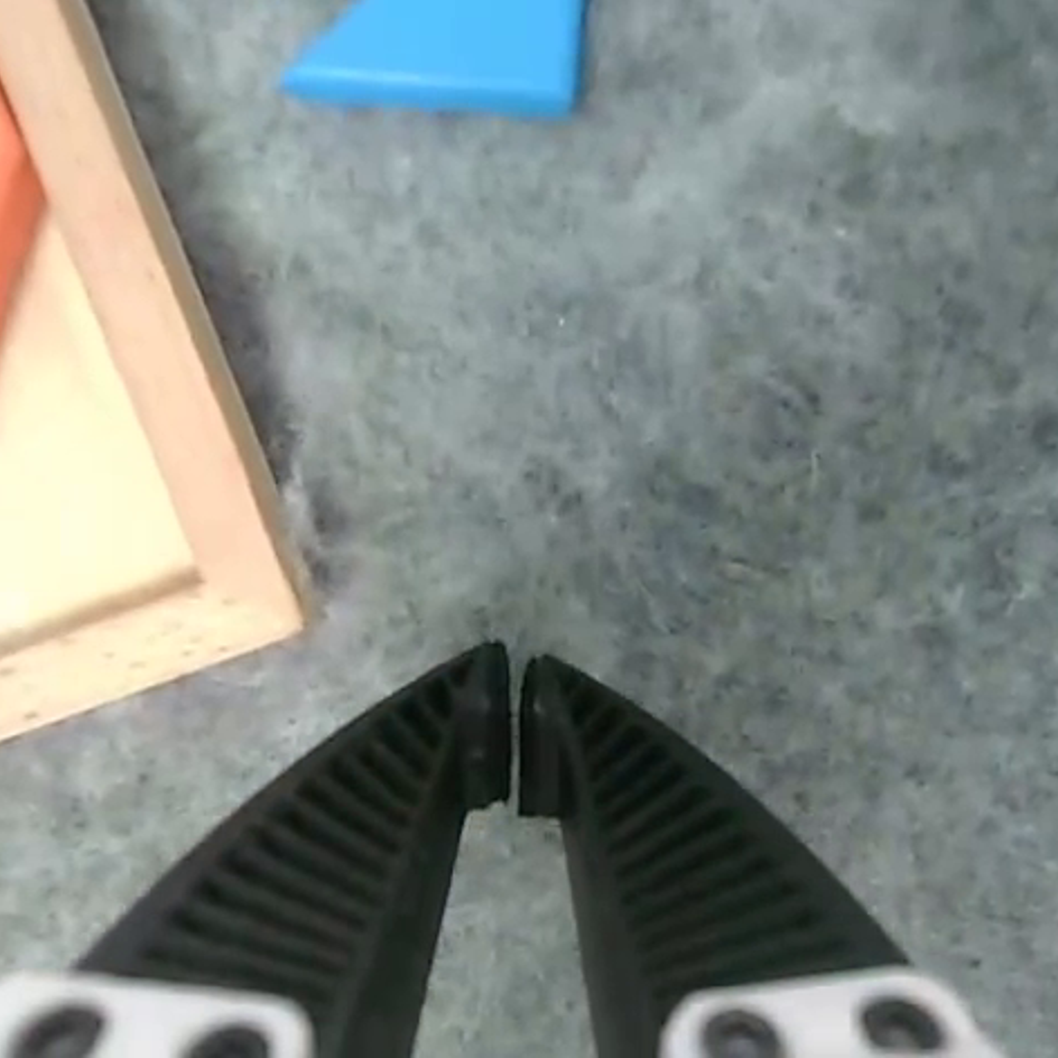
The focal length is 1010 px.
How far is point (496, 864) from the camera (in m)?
0.135
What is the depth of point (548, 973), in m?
0.136
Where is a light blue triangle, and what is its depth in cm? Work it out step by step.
Pixel: (465, 39)
Opposite edges: (301, 50), (581, 50)
Apparent span = 581 − 301 = 280 px
True span ≈ 3.2 cm
Depth = focal length × true span / apparent span = 1010 × 3.2 / 280 = 11.5 cm
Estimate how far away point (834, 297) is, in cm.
12.7
